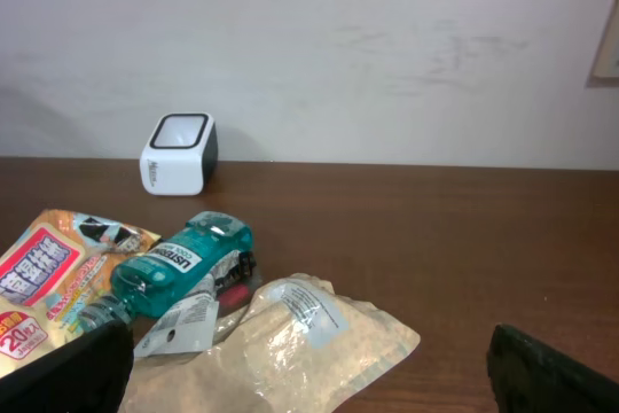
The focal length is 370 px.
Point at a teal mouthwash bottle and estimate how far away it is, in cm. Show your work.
Pixel: (155, 277)
Edges: (82, 326), (244, 223)
Apparent span = sqrt((244 - 82)^2 + (326 - 223)^2) = 192 px
True span: about 17.1 cm
Distance from the camera = focal length * true span / apparent span = 370 * 17.1 / 192 = 33.0 cm
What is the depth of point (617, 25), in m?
0.477
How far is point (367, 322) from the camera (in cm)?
27.7
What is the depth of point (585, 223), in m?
0.451
